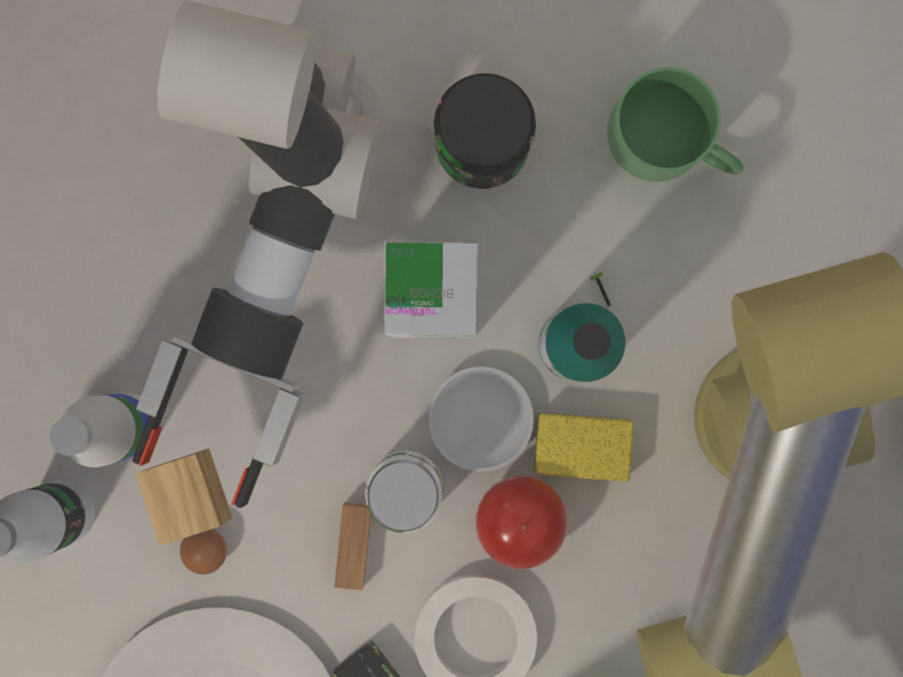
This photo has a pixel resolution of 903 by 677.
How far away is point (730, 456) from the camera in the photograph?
1.418 m

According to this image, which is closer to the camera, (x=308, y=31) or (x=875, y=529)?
(x=308, y=31)

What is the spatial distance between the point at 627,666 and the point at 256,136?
2.163 feet

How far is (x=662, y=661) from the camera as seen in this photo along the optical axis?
4.284ft

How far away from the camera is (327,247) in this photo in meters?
1.513

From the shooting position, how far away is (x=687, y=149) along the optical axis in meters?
1.510

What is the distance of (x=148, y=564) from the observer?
4.950 ft

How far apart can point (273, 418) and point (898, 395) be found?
1.633 ft

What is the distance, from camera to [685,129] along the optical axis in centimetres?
151.1

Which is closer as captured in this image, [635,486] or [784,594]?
[784,594]

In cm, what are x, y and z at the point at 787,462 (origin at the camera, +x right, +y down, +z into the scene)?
(24.5, 9.0, 119.1)

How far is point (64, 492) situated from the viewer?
1.441m

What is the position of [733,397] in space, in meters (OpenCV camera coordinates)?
(0.236, 0.049, 1.369)

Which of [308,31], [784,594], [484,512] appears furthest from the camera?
[484,512]

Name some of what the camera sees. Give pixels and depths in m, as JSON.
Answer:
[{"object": "ball", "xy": [203, 552], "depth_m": 1.466}]

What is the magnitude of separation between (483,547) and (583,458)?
12.1 centimetres

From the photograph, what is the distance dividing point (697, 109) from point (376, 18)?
0.308 m

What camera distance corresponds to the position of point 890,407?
59.46 inches
